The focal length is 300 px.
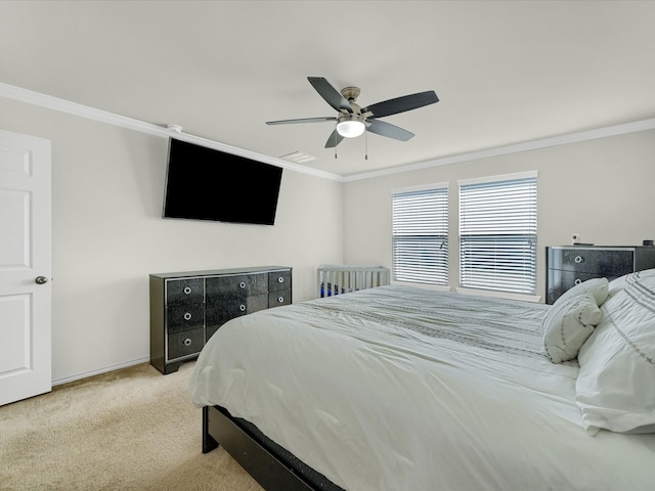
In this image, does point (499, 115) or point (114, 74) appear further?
point (499, 115)

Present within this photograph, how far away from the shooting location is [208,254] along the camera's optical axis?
12.4 feet

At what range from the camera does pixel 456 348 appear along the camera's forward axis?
135 cm

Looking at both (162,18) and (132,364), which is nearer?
(162,18)

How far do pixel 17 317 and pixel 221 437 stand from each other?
1992 millimetres

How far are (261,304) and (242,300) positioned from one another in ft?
0.97

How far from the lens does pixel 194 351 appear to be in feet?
10.3

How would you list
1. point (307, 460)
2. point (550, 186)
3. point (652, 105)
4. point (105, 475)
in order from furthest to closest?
point (550, 186)
point (652, 105)
point (105, 475)
point (307, 460)

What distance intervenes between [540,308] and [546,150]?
2.49 m

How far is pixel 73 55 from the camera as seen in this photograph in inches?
78.7

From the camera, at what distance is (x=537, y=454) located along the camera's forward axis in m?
0.76

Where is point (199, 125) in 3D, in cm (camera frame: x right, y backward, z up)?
(-134, -316, 125)

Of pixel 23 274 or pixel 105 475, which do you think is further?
pixel 23 274

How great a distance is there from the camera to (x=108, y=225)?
296cm

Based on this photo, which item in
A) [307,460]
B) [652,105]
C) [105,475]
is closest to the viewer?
[307,460]

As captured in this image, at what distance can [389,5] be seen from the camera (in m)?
1.59

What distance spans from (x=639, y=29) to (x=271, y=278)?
12.1ft

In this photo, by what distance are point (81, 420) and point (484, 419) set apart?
2656mm

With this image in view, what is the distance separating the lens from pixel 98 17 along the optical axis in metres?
1.67

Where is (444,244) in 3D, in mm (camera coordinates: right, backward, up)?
(1735, -4480, 8)

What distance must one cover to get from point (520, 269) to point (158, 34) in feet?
14.2

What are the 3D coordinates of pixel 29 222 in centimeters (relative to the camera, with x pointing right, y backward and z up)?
(-238, -242, 18)

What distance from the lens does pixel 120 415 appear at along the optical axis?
2.23m
